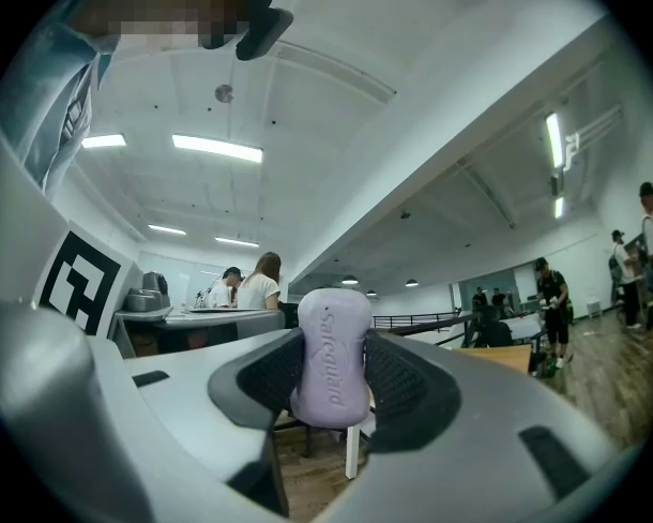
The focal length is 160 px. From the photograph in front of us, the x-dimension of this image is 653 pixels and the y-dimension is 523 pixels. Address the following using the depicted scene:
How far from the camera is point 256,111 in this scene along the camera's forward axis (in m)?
1.558

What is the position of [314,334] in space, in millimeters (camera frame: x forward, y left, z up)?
(97, 8, -46)

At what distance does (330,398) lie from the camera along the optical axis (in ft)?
0.291

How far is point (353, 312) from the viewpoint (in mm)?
96

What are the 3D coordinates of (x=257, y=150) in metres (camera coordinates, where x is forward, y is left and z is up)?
(1.509, 0.782, 1.225)

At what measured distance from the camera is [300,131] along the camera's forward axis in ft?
6.115

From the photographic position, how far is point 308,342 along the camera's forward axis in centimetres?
9.8

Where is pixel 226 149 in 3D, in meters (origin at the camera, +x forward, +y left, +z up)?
(1.463, 1.167, 1.272)

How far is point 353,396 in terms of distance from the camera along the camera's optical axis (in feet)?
0.291

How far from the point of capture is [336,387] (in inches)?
3.52

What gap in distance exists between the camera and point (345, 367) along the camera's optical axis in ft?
0.301

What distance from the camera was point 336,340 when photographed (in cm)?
9.4
